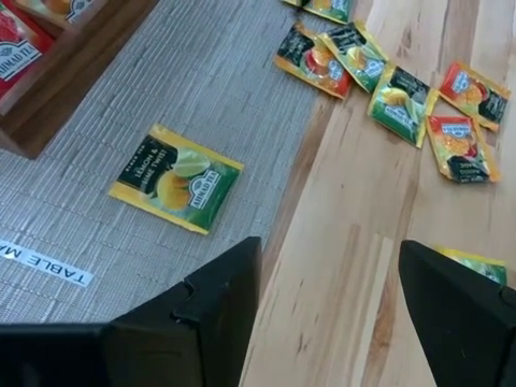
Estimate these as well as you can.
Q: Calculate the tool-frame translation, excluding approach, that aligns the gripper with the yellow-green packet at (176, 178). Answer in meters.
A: 0.109 m to the left; 0.022 m down
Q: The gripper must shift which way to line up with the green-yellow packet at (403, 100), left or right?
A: Right
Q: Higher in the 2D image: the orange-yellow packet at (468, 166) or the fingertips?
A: The orange-yellow packet at (468, 166)
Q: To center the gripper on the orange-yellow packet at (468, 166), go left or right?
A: Right
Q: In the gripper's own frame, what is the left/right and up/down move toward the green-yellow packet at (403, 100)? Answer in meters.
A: 0.086 m to the right; 0.027 m up
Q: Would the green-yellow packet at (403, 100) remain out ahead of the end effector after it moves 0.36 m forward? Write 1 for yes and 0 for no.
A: 0
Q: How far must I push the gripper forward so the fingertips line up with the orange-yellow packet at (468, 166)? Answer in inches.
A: Approximately 9.3 in
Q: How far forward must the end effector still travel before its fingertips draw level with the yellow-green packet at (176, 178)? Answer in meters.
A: Approximately 0.155 m
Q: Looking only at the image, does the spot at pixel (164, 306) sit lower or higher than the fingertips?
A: Lower
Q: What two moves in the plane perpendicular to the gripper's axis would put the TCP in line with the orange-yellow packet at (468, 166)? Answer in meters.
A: 0.148 m to the right; 0.033 m down
